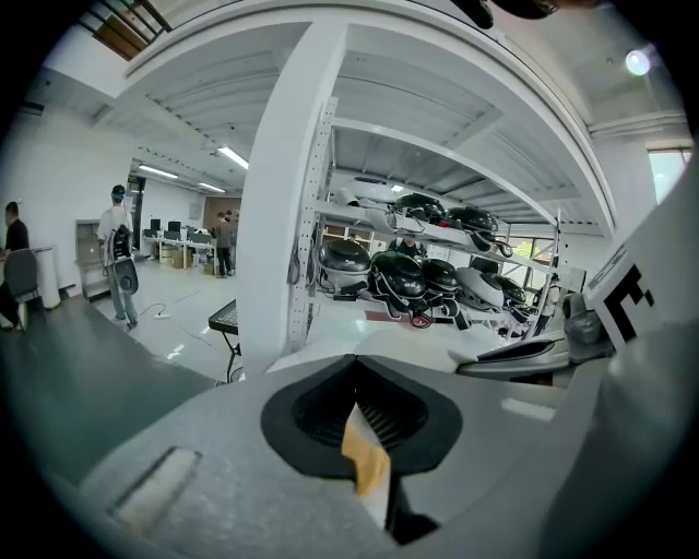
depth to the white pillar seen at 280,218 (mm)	568
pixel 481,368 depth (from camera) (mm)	110
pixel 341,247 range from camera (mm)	829
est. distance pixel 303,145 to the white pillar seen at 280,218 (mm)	300
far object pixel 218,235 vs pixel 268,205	pixel 218,235
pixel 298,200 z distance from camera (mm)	624
